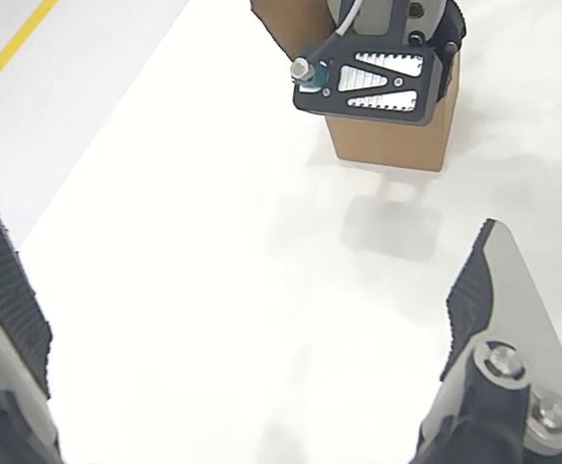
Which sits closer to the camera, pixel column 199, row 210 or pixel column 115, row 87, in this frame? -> pixel column 199, row 210
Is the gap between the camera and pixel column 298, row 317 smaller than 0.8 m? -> Yes
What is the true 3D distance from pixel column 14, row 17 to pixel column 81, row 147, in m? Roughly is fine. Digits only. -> 0.9
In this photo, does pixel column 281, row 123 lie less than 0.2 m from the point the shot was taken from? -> No
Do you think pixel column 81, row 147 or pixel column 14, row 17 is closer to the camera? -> pixel column 81, row 147
